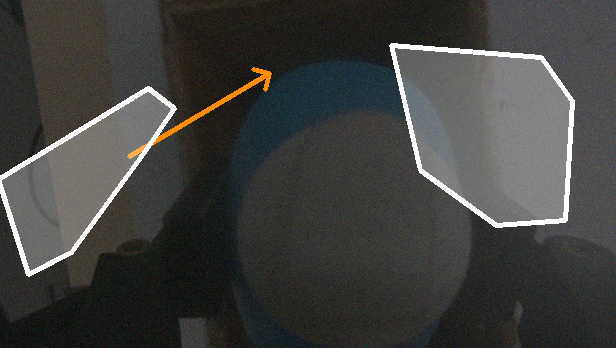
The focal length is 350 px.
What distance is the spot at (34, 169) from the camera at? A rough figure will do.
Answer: Approx. 99 centimeters
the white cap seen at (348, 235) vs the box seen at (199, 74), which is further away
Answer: The box
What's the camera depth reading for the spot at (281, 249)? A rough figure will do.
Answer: Approx. 7 centimeters
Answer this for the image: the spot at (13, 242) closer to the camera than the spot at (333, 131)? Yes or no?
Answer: No
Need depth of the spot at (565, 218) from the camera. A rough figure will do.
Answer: Approx. 26 centimeters
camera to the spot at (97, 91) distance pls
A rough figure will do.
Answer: Approx. 30 centimeters
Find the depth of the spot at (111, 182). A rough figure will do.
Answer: Approx. 30 centimeters
